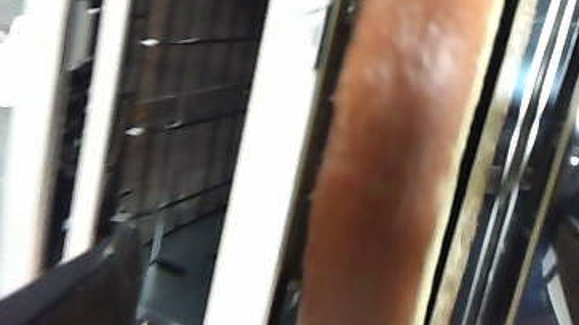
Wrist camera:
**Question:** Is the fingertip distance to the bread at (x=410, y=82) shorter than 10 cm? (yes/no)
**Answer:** Yes.

